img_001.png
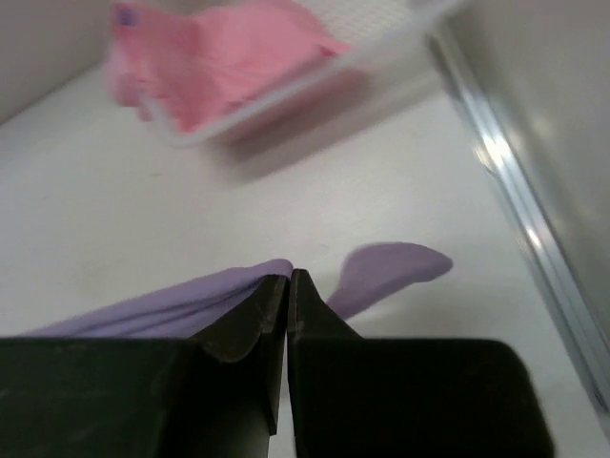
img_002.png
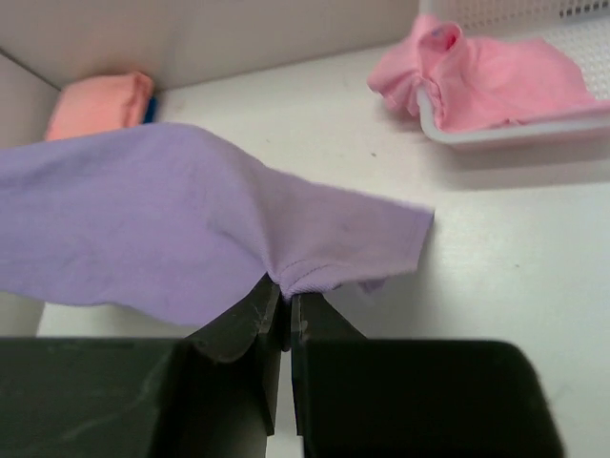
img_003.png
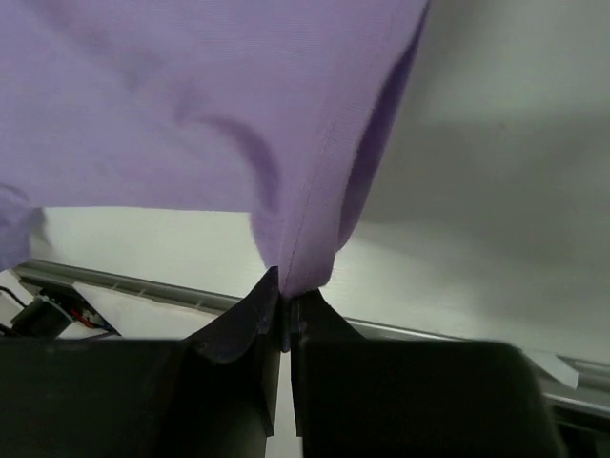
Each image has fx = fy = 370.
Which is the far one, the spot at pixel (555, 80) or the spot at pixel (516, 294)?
spot at pixel (516, 294)
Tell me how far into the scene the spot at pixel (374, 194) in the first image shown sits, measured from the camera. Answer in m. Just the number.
0.428
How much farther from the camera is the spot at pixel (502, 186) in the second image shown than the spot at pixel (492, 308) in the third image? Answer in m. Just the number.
0.325
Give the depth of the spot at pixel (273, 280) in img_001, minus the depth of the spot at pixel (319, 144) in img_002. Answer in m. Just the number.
-0.529
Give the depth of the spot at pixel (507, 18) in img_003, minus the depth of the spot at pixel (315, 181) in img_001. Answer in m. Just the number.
-0.338
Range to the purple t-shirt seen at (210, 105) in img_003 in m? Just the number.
0.184
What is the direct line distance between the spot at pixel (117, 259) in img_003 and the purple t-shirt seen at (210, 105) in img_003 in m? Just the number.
0.261
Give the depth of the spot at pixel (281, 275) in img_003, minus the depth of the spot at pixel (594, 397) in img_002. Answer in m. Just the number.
-0.287
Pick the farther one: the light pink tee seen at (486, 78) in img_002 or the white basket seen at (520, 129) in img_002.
light pink tee
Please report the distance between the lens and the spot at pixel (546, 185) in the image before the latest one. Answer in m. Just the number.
0.500
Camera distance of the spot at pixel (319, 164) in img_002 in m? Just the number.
0.645
